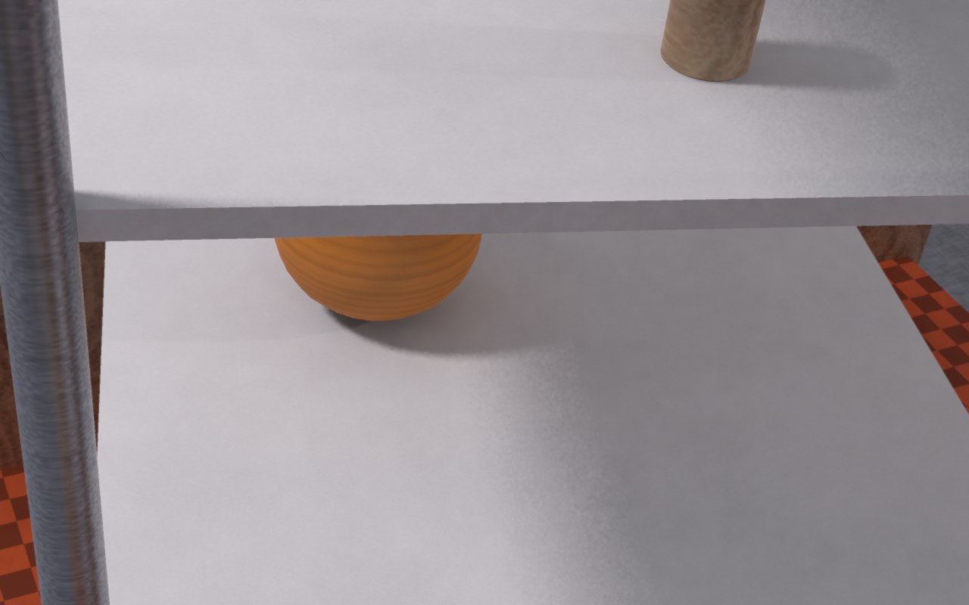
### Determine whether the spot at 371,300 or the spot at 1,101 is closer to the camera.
the spot at 1,101

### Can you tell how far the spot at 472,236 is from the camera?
~424 mm

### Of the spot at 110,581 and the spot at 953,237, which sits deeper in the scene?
the spot at 953,237

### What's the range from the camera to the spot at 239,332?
~433 mm

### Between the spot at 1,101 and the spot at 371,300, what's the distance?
~198 mm

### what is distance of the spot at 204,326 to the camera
~434 mm

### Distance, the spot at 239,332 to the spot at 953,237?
~2164 mm

